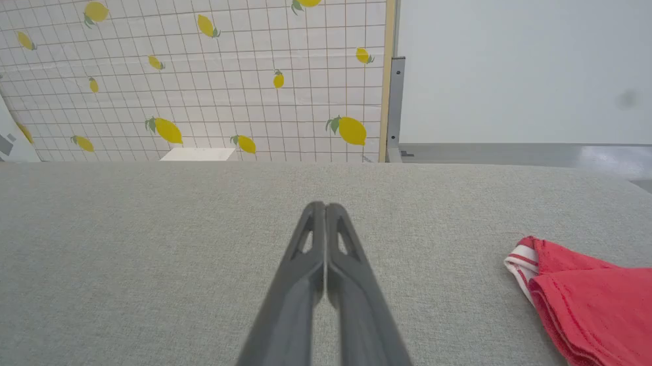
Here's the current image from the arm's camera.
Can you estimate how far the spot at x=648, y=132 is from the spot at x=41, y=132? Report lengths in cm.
210cm

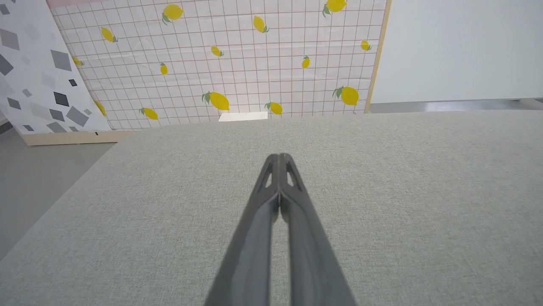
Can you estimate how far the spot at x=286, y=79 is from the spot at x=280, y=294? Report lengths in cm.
84cm

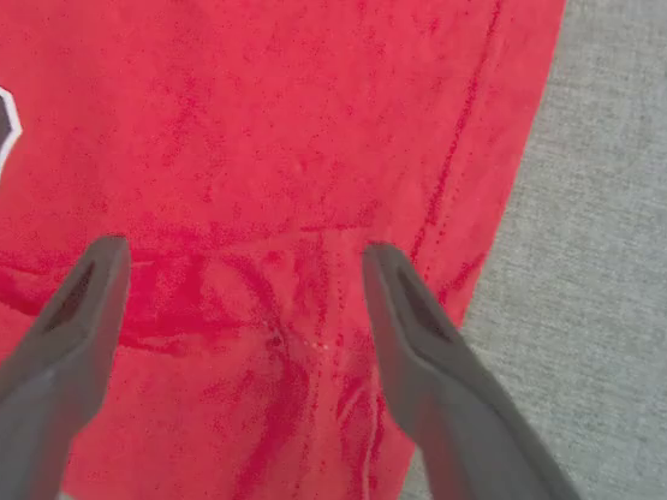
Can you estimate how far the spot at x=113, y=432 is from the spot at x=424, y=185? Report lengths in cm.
11cm

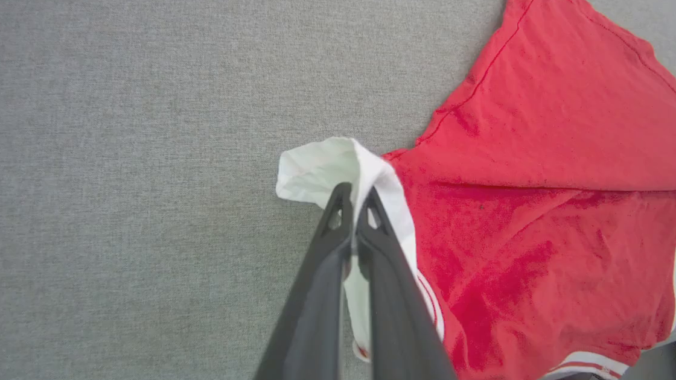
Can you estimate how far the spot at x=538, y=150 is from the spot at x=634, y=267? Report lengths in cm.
12cm

